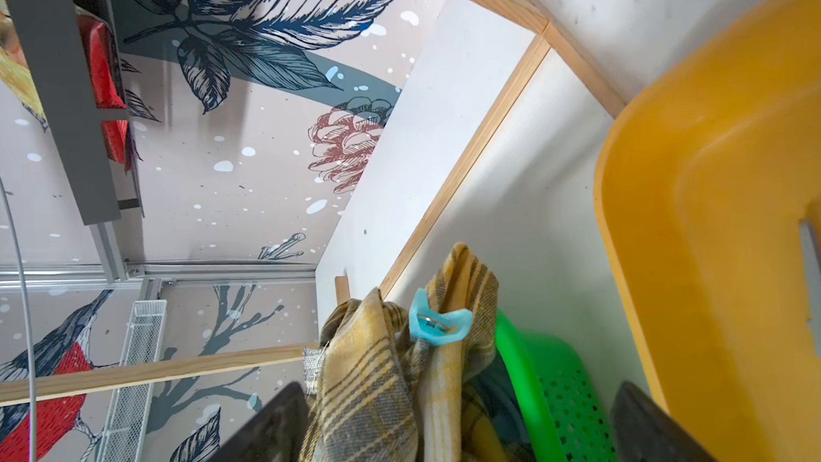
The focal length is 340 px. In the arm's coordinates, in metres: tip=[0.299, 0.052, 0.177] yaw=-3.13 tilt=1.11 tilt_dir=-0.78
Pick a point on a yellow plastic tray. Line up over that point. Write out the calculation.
Yellow plastic tray: pixel (705, 273)
Where the gripper would land: (647, 359)
Gap right in the image ≈ 0.006 m
Gap up in the image ≈ 0.038 m
Image right, in the arm's axes = (cos(yaw), sin(yaw)) = (cos(-3.13), sin(-3.13)) = (-1.000, -0.012)
Image up, in the arm's axes = (-sin(yaw), cos(yaw)) = (0.012, -1.000)
Move = gap right × image right + gap up × image up = 0.006 × (-1.000, -0.012) + 0.038 × (0.012, -1.000) = (-0.006, -0.038) m
Target = tip + move = (0.299, 0.052) + (-0.006, -0.038) = (0.293, 0.014) m
Distance to move = √((-0.006)² + (-0.038)²) = 0.038 m
Already lined up (within 0.02 m)? 0.038 ≥ 0.02, so no
